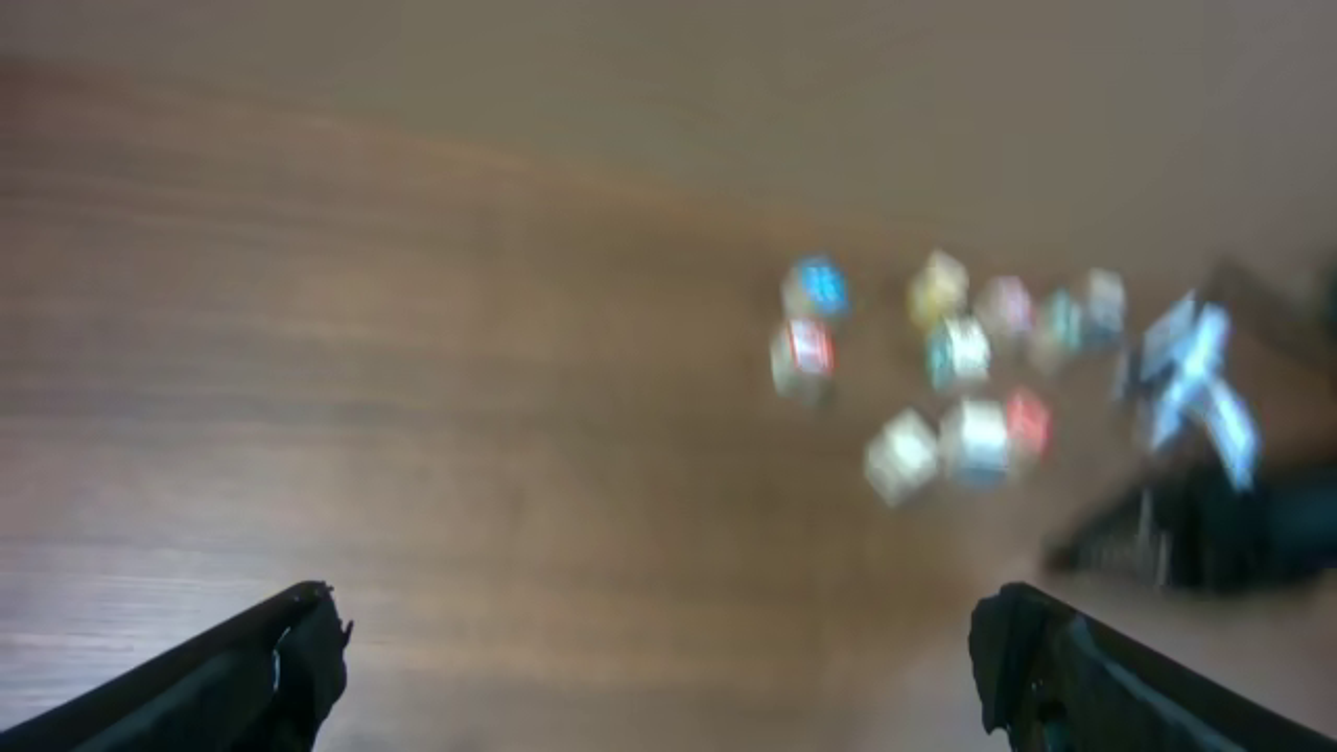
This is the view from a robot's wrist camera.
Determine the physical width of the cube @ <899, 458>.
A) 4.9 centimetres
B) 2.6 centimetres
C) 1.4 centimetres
A

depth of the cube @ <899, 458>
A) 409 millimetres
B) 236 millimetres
A

